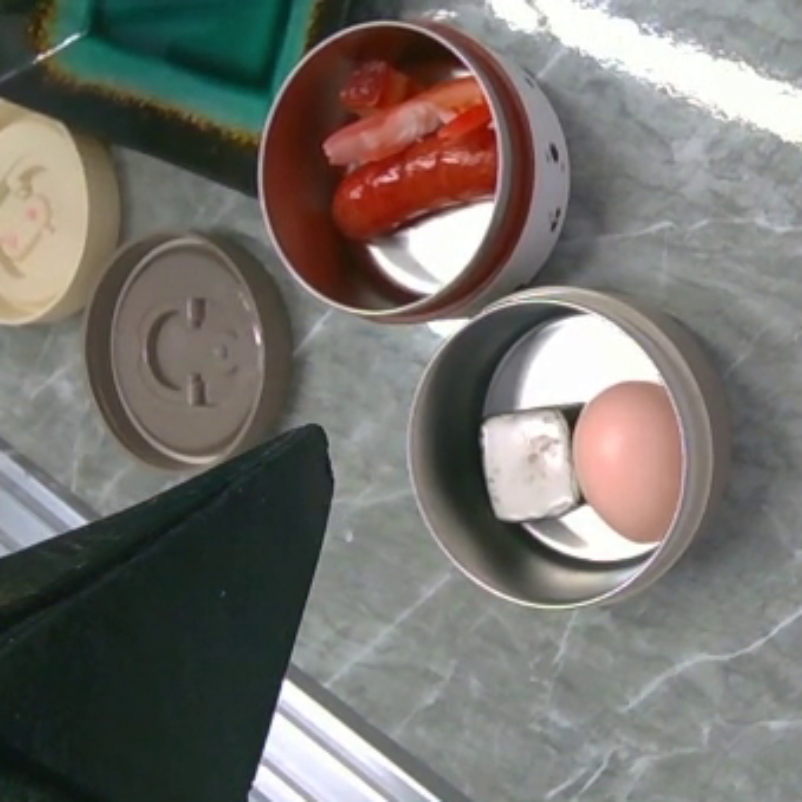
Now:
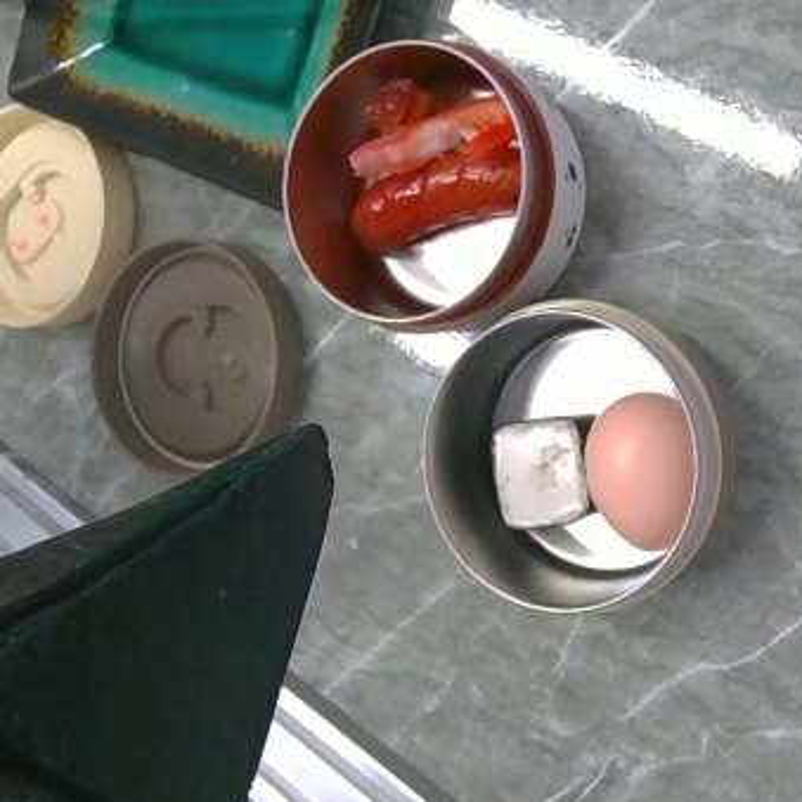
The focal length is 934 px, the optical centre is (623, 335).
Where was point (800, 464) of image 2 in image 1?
[797, 450]
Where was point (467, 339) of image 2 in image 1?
[450, 330]
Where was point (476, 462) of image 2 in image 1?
[466, 454]
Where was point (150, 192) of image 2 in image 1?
[135, 184]
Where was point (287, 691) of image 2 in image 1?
[289, 685]
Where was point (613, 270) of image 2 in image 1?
[601, 253]
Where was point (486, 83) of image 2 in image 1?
[460, 64]
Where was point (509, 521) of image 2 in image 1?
[500, 514]
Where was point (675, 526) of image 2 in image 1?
[665, 519]
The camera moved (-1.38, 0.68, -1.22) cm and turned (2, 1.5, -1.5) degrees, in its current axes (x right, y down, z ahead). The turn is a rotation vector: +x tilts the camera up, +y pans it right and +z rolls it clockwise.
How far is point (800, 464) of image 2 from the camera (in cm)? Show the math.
Match in image 1: (797, 450)
Lens distortion: small
Corrected for the turn = (797, 450) rotated by (-2, -1.5, 1.5) degrees = (769, 487)
Parallax in x = 769 - 800 = -31 px
Pixels from centre = 769 - 623 = 146 px
Depth = (focal length * move right - pixels from centre * move ahead) / parallax = (934 * (-1.38) - 146 * (-1.22)) / (-31) = (-1288.92 - (-178.12)) / (-31) = -1110.8 / (-31) = 35.8 cm
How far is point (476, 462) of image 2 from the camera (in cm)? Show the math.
Match in image 1: (466, 454)
Lens distortion: small
Corrected for the turn = (466, 454) rotated by (-2, -1.5, 1.5) degrees = (436, 483)
Parallax in x = 436 - 476 = -40 px
Pixels from centre = 436 - 623 = -187 px
Depth = (focal length * move right - pixels from centre * move ahead) / parallax = (934 * (-1.38) - (-187) * (-1.22)) / (-40) = (-1288.92 - 228.14) / (-40) = -1517.06 / (-40) = 37.9 cm
